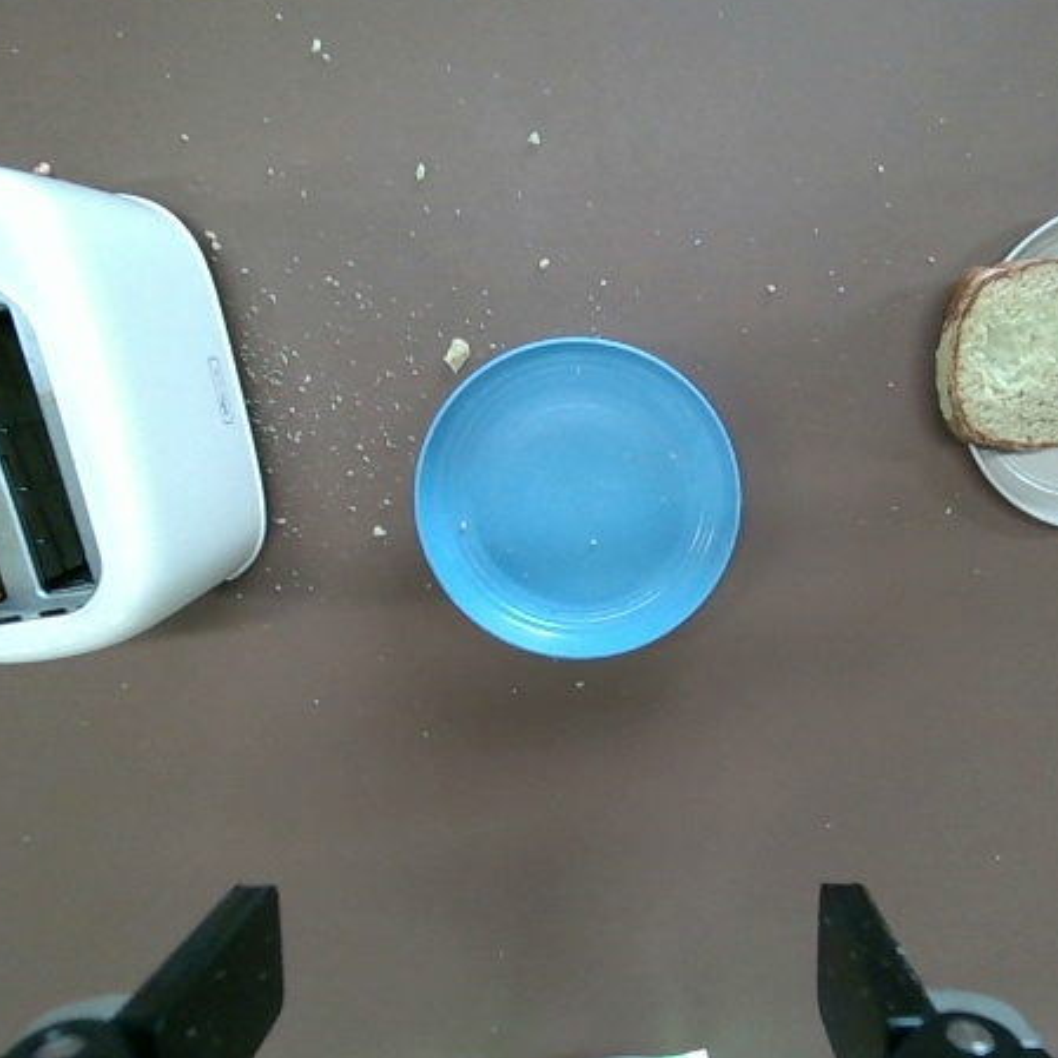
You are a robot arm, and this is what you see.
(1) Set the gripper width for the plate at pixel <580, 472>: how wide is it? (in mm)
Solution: 197 millimeters.
